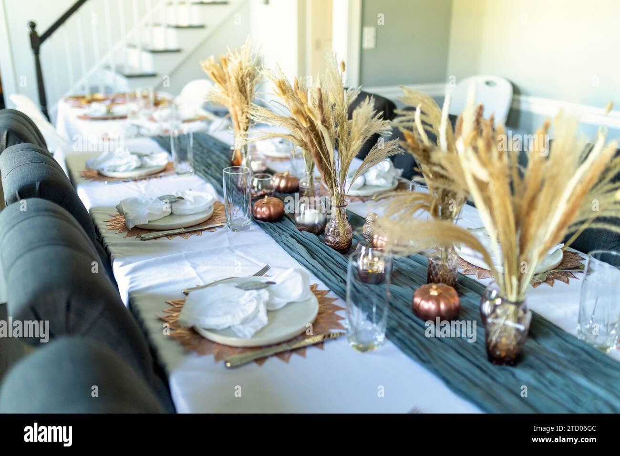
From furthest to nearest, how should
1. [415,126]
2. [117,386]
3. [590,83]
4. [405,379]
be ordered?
1. [590,83]
2. [415,126]
3. [405,379]
4. [117,386]

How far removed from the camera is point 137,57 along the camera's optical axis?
18.2ft

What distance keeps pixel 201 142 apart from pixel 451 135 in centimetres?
174

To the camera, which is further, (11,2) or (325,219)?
(11,2)

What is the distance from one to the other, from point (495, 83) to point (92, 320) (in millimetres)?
3334

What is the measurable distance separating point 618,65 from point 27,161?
291cm

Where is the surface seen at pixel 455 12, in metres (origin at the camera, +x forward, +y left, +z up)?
(3.71, -1.00, 1.48)

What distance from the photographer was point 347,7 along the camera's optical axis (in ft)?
11.1

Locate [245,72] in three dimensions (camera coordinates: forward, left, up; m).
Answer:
(1.90, 0.23, 0.55)

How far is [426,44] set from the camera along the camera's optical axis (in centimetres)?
371

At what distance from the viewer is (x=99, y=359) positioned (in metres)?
0.68

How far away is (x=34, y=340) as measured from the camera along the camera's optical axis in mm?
855

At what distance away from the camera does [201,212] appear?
1.66m

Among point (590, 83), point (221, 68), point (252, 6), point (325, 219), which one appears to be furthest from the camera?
point (252, 6)

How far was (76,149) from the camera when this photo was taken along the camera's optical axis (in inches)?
96.1

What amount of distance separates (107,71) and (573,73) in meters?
4.51

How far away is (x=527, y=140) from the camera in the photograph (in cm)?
318

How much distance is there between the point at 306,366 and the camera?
0.96 metres

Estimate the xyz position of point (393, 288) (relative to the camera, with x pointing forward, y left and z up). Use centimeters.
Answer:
(123, -19, -14)

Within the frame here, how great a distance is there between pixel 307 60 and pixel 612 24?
7.45 ft

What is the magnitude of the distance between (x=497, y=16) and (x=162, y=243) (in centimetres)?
301

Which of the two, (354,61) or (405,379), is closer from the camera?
(405,379)

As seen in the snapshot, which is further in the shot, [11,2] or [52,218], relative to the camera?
[11,2]
